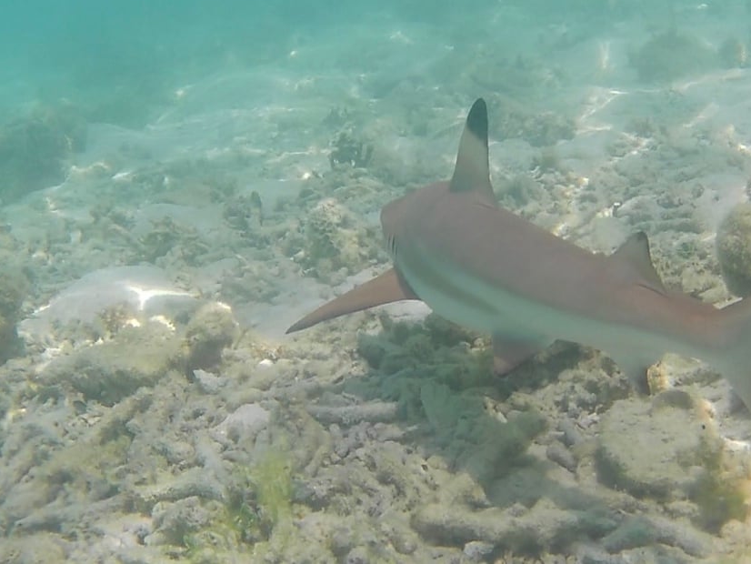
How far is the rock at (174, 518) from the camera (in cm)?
303.9
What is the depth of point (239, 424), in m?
3.85
